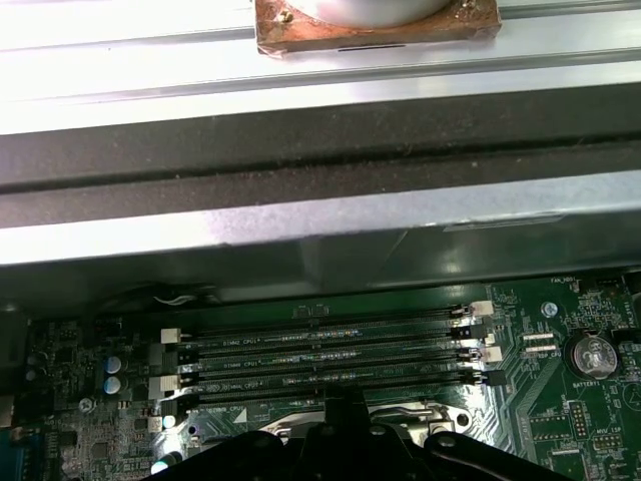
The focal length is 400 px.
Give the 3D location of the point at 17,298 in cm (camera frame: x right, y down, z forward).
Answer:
(-11.1, 1.9, 14.3)

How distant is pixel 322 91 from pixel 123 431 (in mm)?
217

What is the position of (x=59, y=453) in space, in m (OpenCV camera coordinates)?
(-0.122, 0.097, 0.182)

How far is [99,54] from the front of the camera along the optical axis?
0.839ft

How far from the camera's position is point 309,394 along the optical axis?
187mm

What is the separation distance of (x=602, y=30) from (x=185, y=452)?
35.7 cm

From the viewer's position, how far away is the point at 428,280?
0.637ft

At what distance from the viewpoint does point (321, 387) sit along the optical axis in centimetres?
18.7

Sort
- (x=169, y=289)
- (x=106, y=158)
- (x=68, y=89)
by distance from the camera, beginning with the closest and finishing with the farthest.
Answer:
(x=106, y=158), (x=169, y=289), (x=68, y=89)

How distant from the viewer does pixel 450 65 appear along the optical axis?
0.839ft

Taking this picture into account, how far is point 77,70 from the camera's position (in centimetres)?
25.3

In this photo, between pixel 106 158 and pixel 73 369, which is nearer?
pixel 106 158

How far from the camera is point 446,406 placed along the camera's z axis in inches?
7.27

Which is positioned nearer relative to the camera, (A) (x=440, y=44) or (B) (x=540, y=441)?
(B) (x=540, y=441)

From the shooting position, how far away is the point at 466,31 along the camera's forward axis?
0.833 feet

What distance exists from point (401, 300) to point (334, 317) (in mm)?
34

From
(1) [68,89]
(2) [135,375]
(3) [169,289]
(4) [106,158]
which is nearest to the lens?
(4) [106,158]

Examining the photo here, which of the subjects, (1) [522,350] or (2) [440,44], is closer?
(1) [522,350]

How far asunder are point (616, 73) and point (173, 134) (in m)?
0.31

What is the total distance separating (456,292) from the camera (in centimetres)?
19.8

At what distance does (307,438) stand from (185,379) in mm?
96

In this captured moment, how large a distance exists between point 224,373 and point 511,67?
254 mm

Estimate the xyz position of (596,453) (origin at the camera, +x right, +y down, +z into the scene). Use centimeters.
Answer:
(12.7, 9.6, 18.1)
